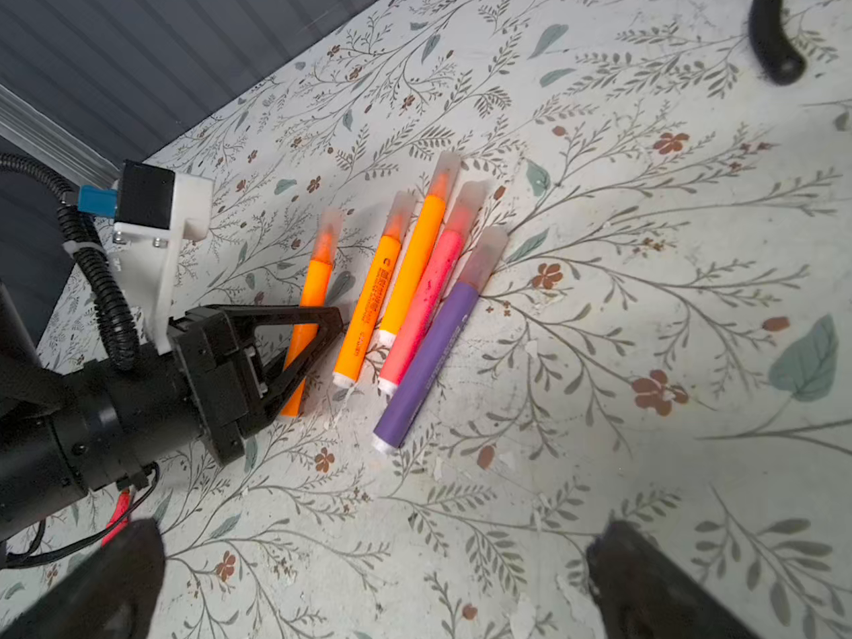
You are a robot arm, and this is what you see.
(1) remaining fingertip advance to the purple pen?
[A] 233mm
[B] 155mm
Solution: B
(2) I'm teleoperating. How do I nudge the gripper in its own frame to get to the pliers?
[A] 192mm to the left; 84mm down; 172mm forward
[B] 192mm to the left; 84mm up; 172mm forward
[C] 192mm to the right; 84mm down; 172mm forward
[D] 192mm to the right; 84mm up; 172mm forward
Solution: D
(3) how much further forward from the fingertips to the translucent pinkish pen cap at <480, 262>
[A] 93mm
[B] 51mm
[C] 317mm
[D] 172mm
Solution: D
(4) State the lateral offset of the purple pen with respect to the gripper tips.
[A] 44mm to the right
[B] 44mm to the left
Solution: A
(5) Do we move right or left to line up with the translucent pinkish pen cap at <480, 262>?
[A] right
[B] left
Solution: A
